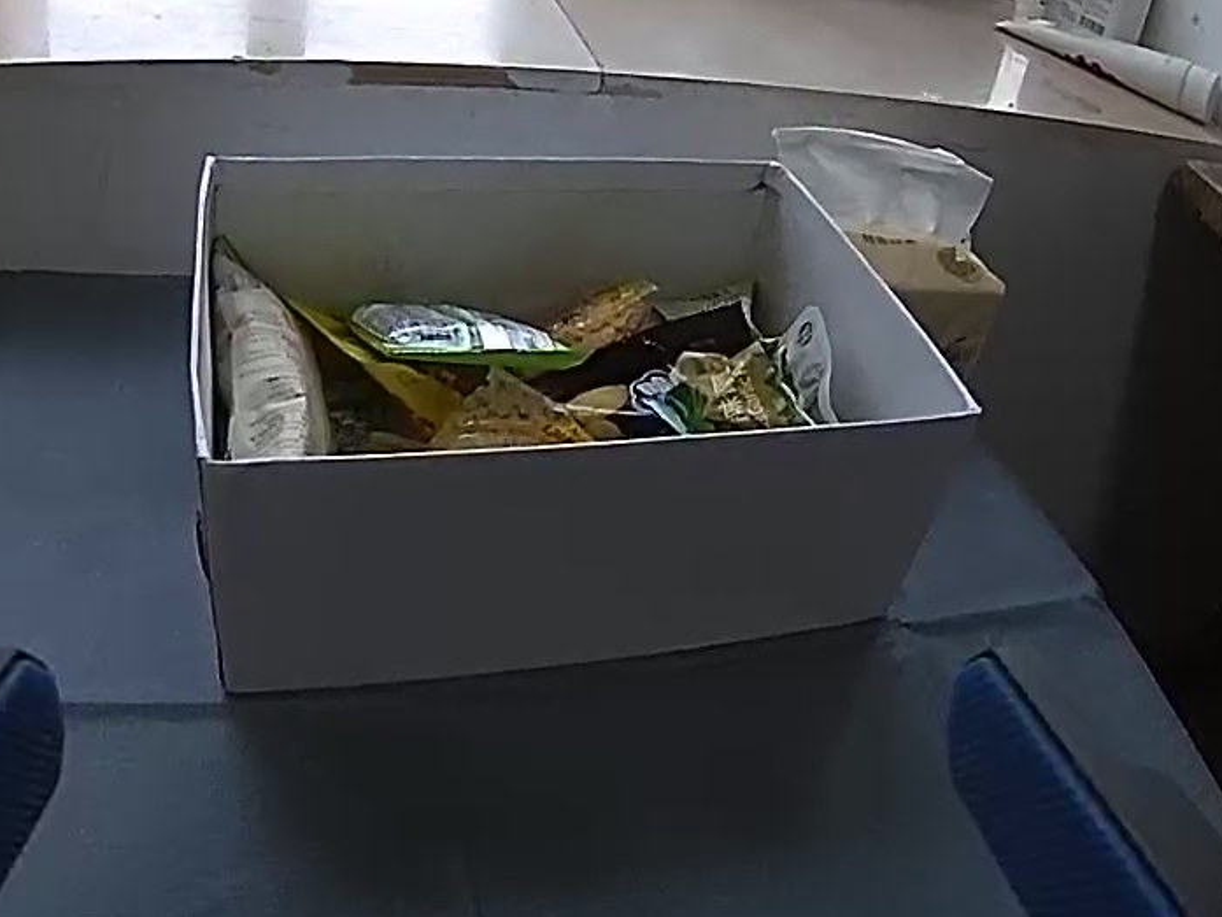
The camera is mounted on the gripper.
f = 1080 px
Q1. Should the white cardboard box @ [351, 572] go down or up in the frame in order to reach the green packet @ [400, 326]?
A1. Up

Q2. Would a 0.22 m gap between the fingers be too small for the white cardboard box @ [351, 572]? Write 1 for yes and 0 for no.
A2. 1

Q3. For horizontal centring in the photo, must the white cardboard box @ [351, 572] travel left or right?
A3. Right

